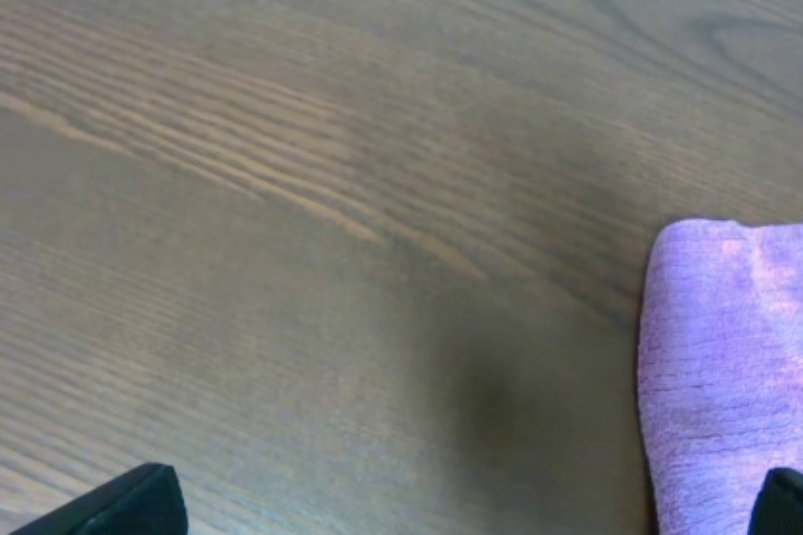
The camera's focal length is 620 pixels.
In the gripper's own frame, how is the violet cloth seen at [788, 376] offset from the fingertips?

right 18.6 centimeters, then down 13.3 centimeters, then forward 22.3 centimeters

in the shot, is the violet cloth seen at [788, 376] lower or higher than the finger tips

higher

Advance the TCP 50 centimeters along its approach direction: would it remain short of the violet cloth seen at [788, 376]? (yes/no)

no

